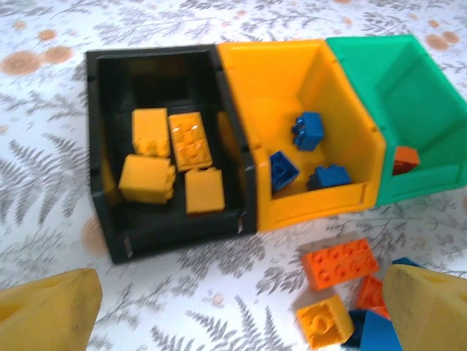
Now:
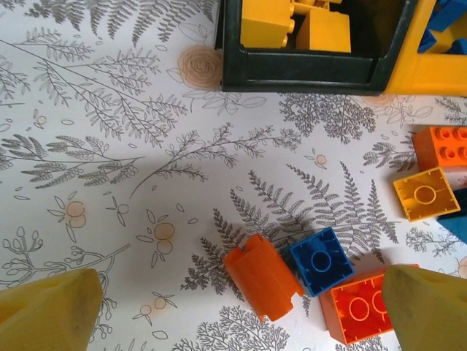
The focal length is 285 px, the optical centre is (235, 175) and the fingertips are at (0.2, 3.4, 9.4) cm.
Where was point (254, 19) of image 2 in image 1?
[135, 186]
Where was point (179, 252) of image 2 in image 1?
out of view
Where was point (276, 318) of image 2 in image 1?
out of view
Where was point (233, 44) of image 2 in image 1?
[110, 236]
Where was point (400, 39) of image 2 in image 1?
[252, 197]
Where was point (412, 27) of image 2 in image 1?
[258, 186]
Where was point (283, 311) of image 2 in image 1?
out of view
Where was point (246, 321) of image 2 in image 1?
out of view
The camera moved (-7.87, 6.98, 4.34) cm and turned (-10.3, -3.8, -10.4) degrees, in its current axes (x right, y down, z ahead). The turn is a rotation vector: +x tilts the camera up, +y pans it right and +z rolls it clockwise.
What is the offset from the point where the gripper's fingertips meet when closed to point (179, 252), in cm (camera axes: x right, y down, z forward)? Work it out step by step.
Same point in image 1: out of view, so can't triangulate
Estimated depth ≈ 18.3 cm
Right of the camera = (x − centre x) × depth ÷ focal length = (179 − 235) × 18.3 ÷ 285 = -3.6 cm
Down from the camera = (y − centre y) × depth ÷ focal length = (252 − 175) × 18.3 ÷ 285 = 4.9 cm
From the fingertips = (right, down, depth) − fingertips = (-3.6, 4.9, 18.3) − (0.2, 3.4, 9.4) = (-3.8, 1.5, 8.9) cm
Would closing now pinch that exact spot? no
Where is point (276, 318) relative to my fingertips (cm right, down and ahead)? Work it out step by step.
Same point in image 1: out of view, so can't triangulate
Estimated depth ≈ 15.4 cm
Right of the camera = (x − centre x) × depth ÷ focal length = (276 − 235) × 15.4 ÷ 285 = 2.2 cm
Down from the camera = (y − centre y) × depth ÷ focal length = (318 − 175) × 15.4 ÷ 285 = 7.7 cm
From the fingertips = (right, down, depth) − fingertips = (2.2, 7.7, 15.4) − (0.2, 3.4, 9.4) = (2.0, 4.3, 6.0) cm
Would closing now pinch that exact spot? no
